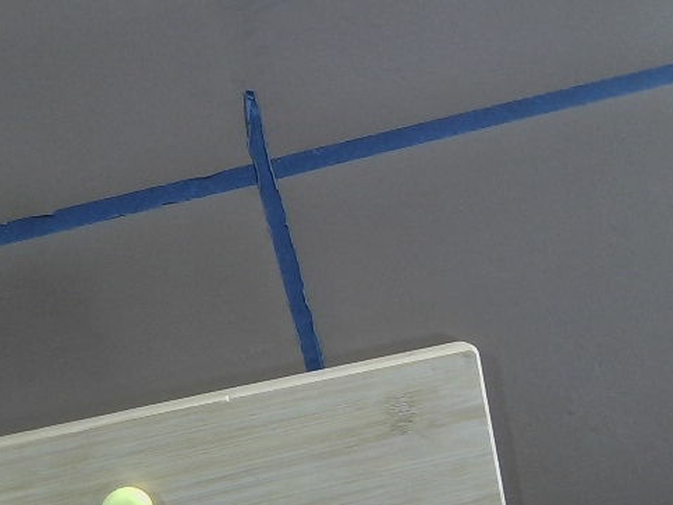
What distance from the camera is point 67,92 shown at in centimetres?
29.5

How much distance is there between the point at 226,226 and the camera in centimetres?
30.5

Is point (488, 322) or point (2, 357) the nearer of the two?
point (2, 357)

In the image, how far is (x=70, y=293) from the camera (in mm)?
293

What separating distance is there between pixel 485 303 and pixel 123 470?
187mm

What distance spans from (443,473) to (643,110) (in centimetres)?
20.9

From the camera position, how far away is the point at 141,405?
29.6 cm

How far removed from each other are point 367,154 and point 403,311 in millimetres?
78

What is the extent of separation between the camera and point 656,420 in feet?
1.099

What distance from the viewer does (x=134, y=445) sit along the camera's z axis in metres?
0.281

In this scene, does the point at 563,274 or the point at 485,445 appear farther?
the point at 563,274

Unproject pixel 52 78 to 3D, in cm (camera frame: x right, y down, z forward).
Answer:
(-12.9, -7.9, 29.4)

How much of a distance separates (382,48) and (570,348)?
17.6cm

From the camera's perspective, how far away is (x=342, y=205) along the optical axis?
0.313m

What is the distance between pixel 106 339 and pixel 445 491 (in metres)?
0.172

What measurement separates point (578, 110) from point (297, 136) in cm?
14.4

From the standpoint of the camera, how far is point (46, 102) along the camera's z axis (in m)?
0.294

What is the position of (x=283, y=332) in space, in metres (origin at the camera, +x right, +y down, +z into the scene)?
(-0.025, 0.038, 0.308)

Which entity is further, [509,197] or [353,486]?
[509,197]

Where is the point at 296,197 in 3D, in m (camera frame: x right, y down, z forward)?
(-0.019, -0.026, 0.310)

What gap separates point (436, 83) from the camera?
0.321 m
